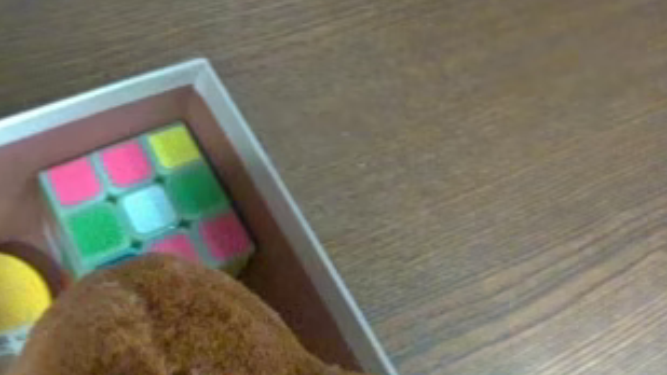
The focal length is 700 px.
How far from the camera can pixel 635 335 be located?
0.353m

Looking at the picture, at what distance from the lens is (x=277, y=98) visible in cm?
34.3

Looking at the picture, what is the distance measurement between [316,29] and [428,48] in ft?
0.209

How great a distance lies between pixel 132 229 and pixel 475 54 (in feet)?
0.789

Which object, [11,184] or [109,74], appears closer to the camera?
[11,184]

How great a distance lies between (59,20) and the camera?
321mm

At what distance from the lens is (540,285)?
1.137 ft

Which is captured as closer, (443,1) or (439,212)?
(439,212)

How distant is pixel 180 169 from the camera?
0.796 feet

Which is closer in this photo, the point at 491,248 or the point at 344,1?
the point at 491,248

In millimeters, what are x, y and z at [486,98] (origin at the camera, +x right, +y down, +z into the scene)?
(79, -47, 389)

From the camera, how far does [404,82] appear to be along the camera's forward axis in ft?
1.229

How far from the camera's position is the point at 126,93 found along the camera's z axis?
0.710 ft

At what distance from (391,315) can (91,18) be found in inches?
7.81

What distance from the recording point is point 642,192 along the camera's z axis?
395mm

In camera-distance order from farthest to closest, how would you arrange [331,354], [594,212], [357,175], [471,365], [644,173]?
1. [644,173]
2. [594,212]
3. [357,175]
4. [471,365]
5. [331,354]

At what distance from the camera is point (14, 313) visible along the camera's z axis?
0.803ft

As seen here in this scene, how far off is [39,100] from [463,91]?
0.707ft

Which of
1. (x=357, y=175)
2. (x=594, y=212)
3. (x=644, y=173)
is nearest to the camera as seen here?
(x=357, y=175)

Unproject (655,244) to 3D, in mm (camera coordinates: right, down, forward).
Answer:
(162, 30, 382)

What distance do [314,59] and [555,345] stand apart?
17.9 cm

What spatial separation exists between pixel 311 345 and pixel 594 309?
0.176 metres

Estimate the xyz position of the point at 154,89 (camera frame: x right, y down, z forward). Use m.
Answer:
(-0.058, -0.032, 0.223)
